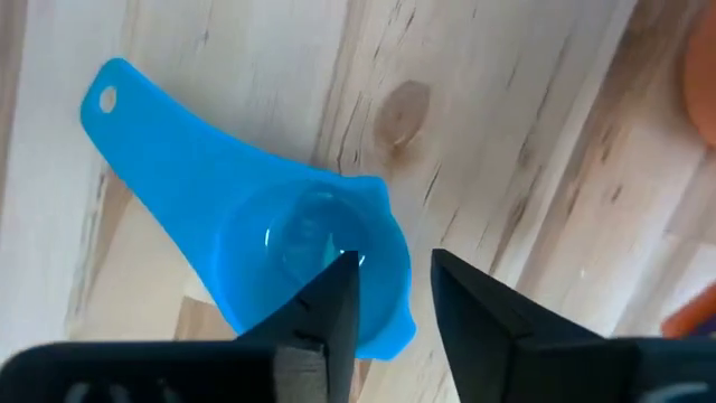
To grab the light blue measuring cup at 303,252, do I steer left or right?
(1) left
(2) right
1
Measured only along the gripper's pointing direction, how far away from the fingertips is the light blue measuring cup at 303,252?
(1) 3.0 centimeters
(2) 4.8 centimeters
1
